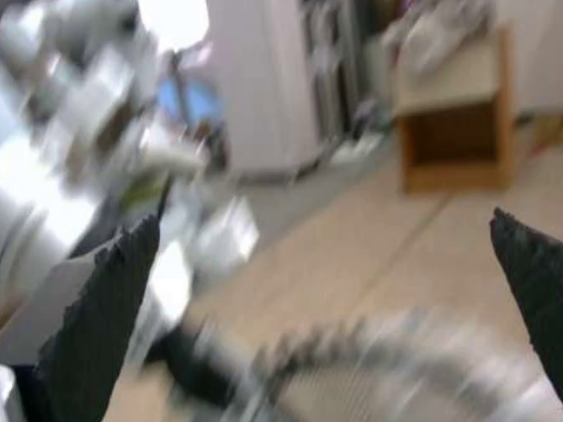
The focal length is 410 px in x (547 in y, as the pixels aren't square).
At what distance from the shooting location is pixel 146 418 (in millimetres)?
984

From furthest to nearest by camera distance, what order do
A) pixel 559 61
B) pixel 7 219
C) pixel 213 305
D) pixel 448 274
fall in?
pixel 559 61, pixel 213 305, pixel 448 274, pixel 7 219

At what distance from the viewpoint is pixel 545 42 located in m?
2.00

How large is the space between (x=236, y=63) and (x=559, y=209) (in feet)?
5.90

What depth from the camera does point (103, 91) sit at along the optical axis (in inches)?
11.05

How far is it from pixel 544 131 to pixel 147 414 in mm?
1985

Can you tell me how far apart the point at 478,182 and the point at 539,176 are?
8.71 inches

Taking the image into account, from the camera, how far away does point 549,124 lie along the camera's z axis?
6.493 ft

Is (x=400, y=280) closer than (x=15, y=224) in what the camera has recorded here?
No

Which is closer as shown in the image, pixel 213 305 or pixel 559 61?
pixel 213 305

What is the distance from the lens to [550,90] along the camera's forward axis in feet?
6.65

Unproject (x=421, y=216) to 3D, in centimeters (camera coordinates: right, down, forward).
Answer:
(55.3, 1.6, 159.3)

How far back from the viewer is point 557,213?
127.1 centimetres

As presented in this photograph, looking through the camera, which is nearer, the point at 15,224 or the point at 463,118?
the point at 15,224

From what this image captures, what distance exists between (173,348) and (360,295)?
39.57 inches

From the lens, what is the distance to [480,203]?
1.51 metres

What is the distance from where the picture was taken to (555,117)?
2.01m

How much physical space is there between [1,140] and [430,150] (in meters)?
1.81

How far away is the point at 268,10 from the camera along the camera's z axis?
7.481 ft

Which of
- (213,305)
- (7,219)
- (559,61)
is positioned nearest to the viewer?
(7,219)

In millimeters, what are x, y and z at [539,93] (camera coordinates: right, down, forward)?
(1323, -452, 2064)

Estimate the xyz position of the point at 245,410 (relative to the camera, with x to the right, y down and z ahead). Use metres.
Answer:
(-0.023, 0.099, 0.267)

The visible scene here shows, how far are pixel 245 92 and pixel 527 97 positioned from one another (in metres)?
1.56
